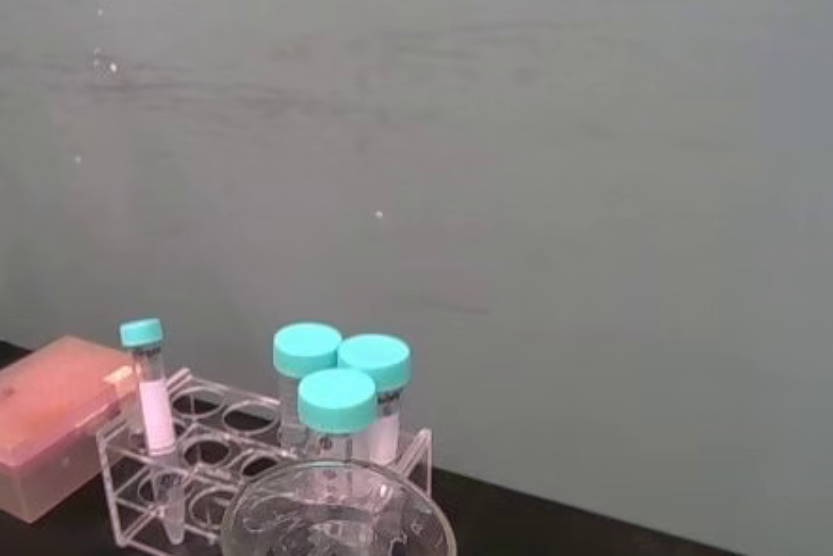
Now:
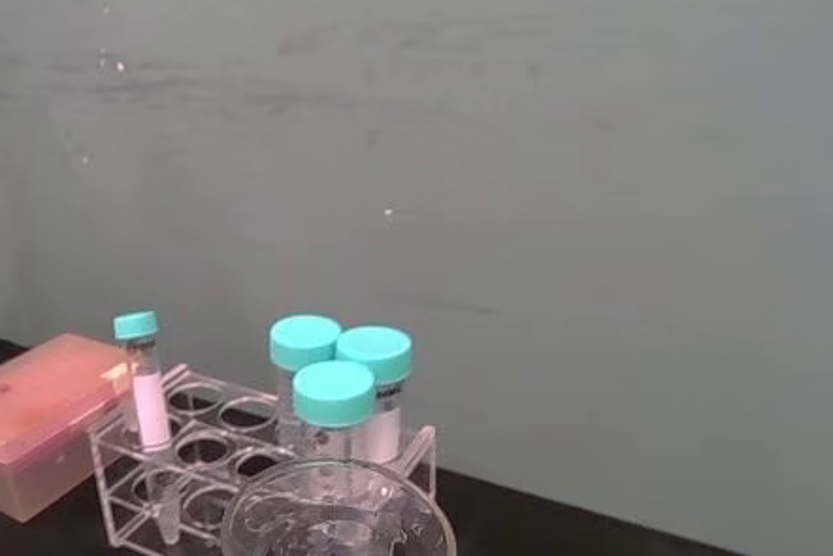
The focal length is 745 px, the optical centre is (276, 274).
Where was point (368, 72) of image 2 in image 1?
[361, 77]
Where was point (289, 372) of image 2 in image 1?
[293, 379]
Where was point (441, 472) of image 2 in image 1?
[437, 471]
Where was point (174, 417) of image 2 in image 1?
[178, 420]
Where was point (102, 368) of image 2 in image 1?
[105, 371]
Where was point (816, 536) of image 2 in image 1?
[792, 528]
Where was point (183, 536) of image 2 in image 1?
[188, 535]
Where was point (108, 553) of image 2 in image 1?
[114, 552]
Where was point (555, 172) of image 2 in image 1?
[543, 177]
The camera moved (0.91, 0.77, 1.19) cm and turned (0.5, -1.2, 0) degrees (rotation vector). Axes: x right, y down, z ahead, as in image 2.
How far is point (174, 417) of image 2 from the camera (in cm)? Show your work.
Same point in image 1: (178, 420)
Lens distortion: small
Without the rotation = (178, 420) rotated by (-0.5, 1.2, 0) degrees = (194, 426)
Parallax in x = 194 - 174 = 20 px
Pixels from centre = 194 - 276 = -82 px
Depth = (focal length * move right - pixels from centre * move ahead) / parallax = (745 * 0.91 - (-82) * 1.19) / 20 = (677.95 - (-97.58)) / 20 = 775.53 / 20 = 38.8 cm
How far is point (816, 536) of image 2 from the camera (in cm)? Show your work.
Same point in image 1: (792, 528)
Lens distortion: small
Without the rotation = (792, 528) rotated by (-0.5, 1.2, 0) degrees = (817, 539)
Parallax in y = 539 - 536 = 3 px, too small to triangulate
Depth by eye ≈ 62.3 cm
